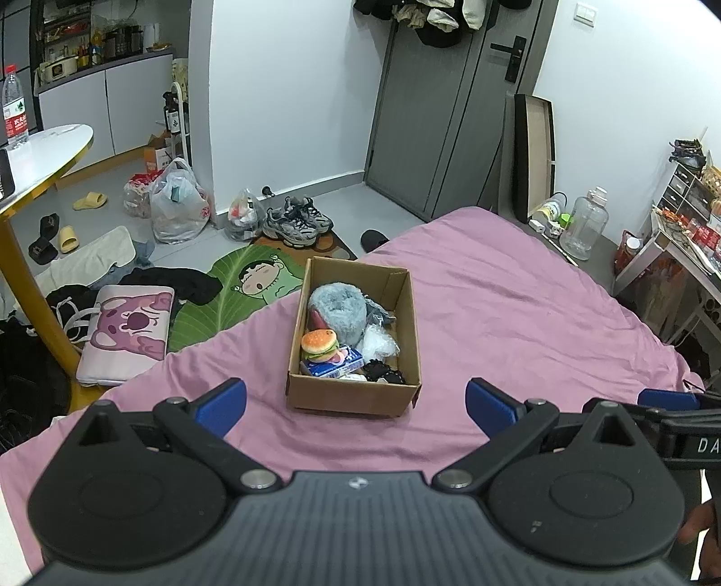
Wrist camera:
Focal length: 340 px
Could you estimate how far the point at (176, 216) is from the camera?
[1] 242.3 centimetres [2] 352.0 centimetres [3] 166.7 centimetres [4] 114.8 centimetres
[4] 114.8 centimetres

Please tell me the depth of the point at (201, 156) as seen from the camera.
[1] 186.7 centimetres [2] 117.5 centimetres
[2] 117.5 centimetres

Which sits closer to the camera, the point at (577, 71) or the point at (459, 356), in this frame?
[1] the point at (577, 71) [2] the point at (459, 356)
[2] the point at (459, 356)

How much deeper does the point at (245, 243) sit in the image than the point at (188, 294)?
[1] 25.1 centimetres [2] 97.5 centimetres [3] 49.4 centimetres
[1] 25.1 centimetres

